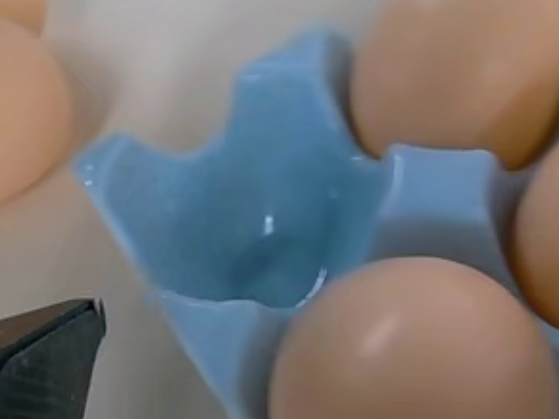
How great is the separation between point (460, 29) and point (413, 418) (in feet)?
0.232

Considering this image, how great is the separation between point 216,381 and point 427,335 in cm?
3.1

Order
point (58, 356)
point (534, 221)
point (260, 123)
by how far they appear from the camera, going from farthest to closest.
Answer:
point (260, 123) → point (534, 221) → point (58, 356)

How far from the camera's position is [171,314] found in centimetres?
11.2

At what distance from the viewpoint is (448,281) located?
10.0cm

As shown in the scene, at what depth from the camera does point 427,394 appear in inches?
3.49

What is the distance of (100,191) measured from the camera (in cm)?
13.1

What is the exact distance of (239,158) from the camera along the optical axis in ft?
0.491

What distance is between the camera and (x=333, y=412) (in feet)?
0.303

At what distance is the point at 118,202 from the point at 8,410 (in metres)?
0.064

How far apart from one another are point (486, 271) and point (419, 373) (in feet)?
0.109

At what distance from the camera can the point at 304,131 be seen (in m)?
0.149

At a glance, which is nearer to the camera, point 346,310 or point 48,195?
point 346,310

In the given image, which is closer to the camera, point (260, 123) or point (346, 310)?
point (346, 310)

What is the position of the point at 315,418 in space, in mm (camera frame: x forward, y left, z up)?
(94, -5, -26)

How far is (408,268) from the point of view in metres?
0.103

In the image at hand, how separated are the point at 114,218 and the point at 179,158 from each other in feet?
0.067

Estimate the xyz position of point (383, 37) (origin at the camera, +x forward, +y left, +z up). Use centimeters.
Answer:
(13.9, -1.9, 3.1)

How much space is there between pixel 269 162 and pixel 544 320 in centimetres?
6.2

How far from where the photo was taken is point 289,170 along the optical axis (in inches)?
5.94

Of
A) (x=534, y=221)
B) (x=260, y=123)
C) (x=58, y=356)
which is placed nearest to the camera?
(x=58, y=356)

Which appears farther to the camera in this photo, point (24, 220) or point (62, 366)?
point (24, 220)

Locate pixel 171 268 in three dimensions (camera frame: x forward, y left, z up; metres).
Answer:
(0.134, 0.019, -0.010)
